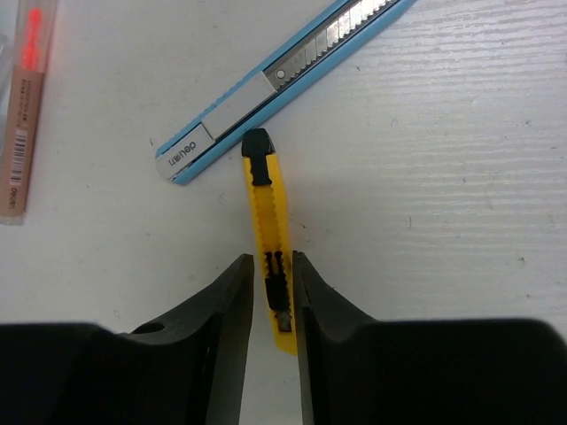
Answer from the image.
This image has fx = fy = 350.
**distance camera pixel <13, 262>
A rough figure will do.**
~20 centimeters.

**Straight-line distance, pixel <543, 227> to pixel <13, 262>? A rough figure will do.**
~26 centimeters.

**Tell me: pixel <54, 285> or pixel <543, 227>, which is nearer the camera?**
Pixel <543, 227>.

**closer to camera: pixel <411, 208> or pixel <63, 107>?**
Pixel <411, 208>.

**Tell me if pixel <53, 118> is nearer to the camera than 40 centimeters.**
Yes.

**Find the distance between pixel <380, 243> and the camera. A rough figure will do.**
~15 centimeters.

